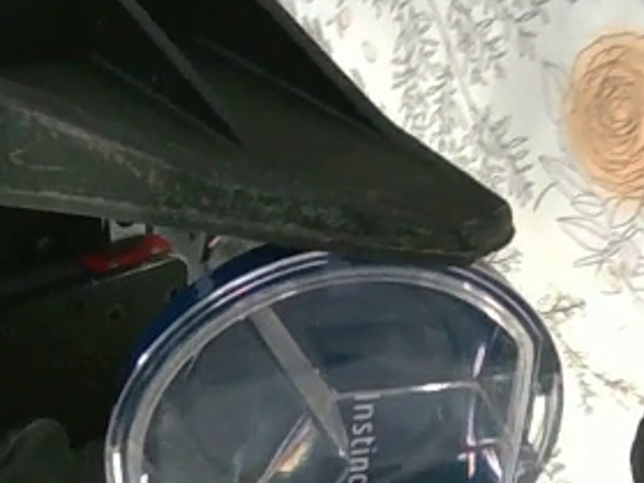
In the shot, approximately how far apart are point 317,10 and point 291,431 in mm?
220

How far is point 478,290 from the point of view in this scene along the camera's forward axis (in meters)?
0.150

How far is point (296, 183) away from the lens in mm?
140

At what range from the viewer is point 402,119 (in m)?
0.318

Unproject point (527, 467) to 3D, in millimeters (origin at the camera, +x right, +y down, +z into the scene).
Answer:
(35, 39, 168)

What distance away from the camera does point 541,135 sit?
26.6 centimetres

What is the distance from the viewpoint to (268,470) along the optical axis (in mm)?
158

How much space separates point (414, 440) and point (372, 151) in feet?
0.154

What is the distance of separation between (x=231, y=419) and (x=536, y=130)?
0.481 feet

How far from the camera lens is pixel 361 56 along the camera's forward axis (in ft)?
1.085

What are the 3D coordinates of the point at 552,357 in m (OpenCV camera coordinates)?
(0.037, 0.019, 0.159)

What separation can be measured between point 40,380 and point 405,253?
96 millimetres

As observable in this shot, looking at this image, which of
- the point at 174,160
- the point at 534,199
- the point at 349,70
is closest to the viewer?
the point at 174,160

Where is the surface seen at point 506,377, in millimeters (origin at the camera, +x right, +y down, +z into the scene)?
(30, 22, 159)

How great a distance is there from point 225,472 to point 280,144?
0.052 meters

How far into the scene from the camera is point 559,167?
26.2cm

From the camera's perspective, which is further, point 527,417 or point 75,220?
point 75,220

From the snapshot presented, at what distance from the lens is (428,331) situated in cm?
15.2

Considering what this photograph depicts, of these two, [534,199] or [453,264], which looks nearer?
[453,264]

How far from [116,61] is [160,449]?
0.209 ft

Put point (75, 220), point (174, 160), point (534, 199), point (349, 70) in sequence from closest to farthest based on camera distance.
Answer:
point (174, 160) < point (75, 220) < point (534, 199) < point (349, 70)

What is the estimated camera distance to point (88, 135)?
0.138 m
